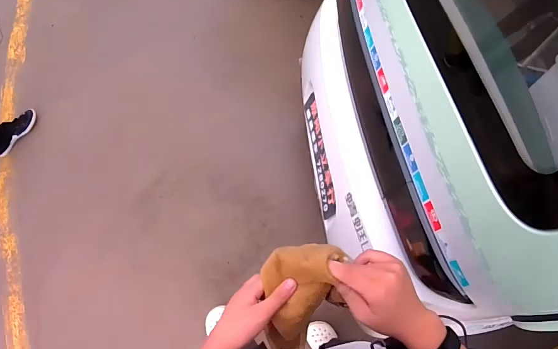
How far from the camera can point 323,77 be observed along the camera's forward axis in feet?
2.964

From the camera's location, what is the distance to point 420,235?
0.626 m

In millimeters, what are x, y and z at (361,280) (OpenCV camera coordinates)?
(86, 105, 380)

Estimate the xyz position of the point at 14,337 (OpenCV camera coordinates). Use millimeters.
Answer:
(-1106, 634, 1240)

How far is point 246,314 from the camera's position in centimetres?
42.9

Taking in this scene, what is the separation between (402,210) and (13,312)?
1.539 metres

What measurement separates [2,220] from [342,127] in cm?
150.4

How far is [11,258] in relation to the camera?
1326mm

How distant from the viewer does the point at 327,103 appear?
2.877 ft

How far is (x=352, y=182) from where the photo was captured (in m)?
0.803

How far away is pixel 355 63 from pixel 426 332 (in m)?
0.550

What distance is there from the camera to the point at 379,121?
2.276ft

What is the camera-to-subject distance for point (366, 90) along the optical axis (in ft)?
2.357

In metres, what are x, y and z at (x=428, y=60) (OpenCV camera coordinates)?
(0.208, -0.167, 0.501)

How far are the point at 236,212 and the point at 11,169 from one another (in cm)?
107.3

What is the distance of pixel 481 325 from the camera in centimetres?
80.6

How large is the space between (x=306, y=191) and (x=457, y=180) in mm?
1120
